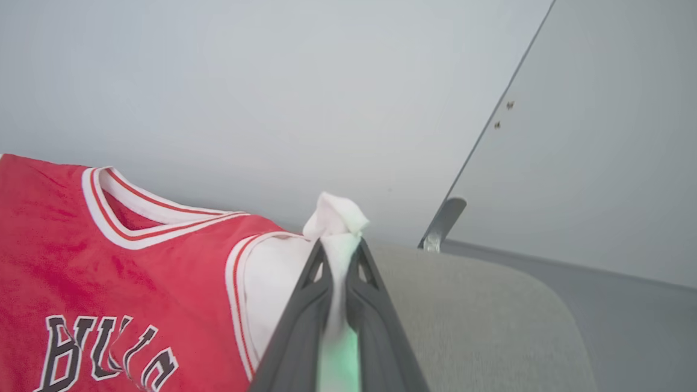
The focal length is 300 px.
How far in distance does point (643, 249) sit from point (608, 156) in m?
0.304

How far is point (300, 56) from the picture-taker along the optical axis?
1.291 feet

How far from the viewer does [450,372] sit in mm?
309

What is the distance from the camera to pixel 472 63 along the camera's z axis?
0.366 metres

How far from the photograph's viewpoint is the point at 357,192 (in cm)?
55.7

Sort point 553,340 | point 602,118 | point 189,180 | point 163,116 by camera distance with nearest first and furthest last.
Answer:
point 553,340, point 602,118, point 163,116, point 189,180

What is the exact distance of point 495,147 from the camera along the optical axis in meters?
0.444

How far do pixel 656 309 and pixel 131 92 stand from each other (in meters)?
1.238

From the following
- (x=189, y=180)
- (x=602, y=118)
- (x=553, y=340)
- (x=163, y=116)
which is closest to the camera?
(x=553, y=340)

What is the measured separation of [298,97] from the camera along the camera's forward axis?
43.7cm

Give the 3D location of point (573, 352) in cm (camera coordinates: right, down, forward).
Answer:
(26.7, 18.5, 34.0)

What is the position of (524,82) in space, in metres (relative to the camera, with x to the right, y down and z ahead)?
(0.213, -0.138, 0.372)

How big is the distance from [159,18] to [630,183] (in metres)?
0.770

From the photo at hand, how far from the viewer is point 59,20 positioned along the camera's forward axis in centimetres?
39.8

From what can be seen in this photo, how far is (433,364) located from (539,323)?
0.156 metres

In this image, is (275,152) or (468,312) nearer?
(468,312)

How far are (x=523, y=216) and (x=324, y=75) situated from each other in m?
0.467

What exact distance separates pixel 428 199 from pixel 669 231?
48.9 centimetres

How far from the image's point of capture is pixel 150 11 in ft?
1.234

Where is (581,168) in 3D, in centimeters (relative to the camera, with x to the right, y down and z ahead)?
(38.9, -4.7, 50.3)

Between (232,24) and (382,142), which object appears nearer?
(232,24)

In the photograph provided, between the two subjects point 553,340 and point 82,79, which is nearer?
point 553,340

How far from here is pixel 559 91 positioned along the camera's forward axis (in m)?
0.406
